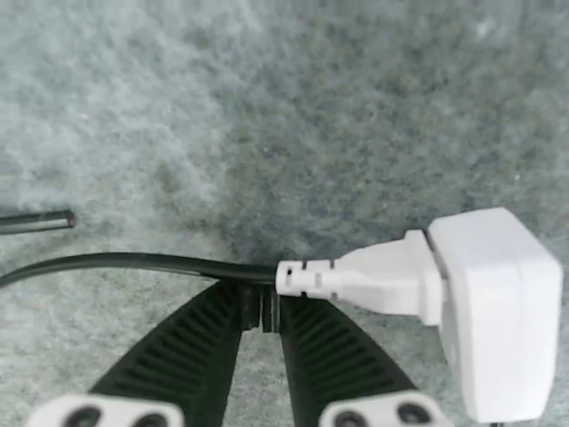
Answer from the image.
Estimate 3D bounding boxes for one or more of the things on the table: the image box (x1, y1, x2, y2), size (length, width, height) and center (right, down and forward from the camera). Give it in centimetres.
white power adapter: [276, 208, 563, 423]; [6.0, 4.5, 3.0]; [3.2, 2.8, 10.5] cm

